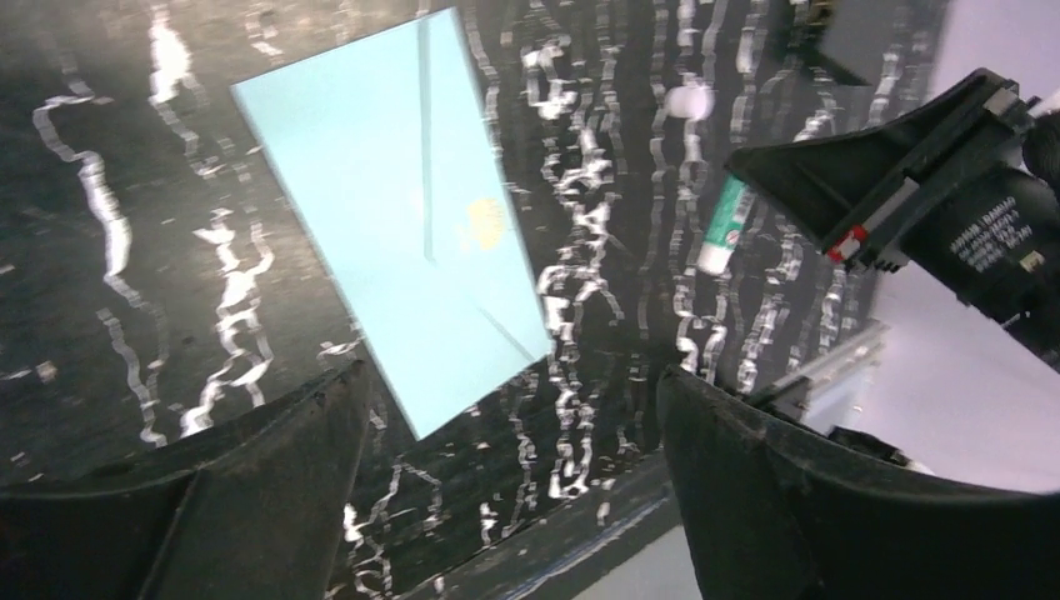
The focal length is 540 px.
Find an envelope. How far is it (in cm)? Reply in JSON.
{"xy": [363, 115], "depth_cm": 25.5}
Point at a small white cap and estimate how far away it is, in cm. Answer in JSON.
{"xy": [711, 263], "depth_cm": 45.0}
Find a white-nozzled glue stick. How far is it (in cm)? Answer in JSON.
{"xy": [734, 206], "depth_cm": 44.7}
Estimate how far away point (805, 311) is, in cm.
59.4
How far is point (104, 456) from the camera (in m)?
0.241
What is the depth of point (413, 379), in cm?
32.2
